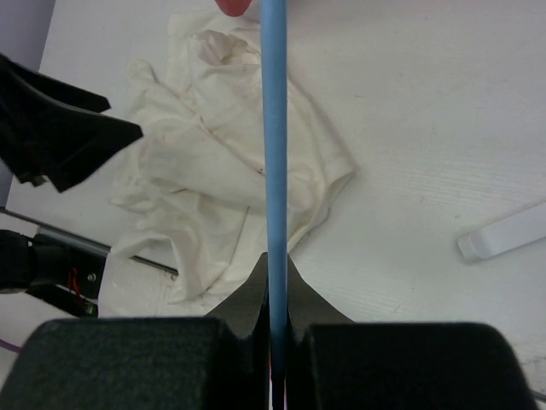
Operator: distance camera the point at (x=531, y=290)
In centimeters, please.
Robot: About 31.7 centimeters.
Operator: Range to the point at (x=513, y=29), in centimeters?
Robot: Somewhere near 34.9 centimeters.
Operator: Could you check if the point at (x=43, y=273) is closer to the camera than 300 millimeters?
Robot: no
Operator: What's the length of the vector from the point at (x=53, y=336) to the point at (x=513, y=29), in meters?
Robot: Straight line: 0.462 meters.
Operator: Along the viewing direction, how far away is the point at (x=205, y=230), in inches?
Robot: The point at (x=205, y=230) sits about 18.9 inches away.
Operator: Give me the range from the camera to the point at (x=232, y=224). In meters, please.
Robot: Estimated at 0.463 meters.
